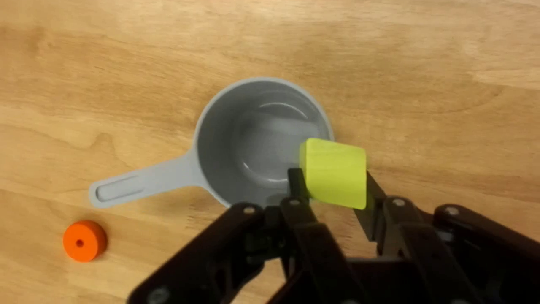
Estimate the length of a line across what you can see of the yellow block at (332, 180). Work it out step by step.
Real span ≈ 3.2 cm
Edge pixels: (328, 202), (340, 143)
Span in pixels = √((340 - 328)² + (202 - 143)²) = 60 px
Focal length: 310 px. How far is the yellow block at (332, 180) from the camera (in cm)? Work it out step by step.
Depth = focal length · real span / span in pixels = 310 · 3.2 / 60 = 16.5 cm
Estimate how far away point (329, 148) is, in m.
0.161
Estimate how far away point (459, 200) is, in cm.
22.3
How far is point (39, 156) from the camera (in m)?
0.280
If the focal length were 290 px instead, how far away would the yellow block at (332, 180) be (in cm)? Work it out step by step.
Depth = focal length · real span / span in pixels = 290 · 3.2 / 60 = 15.5 cm
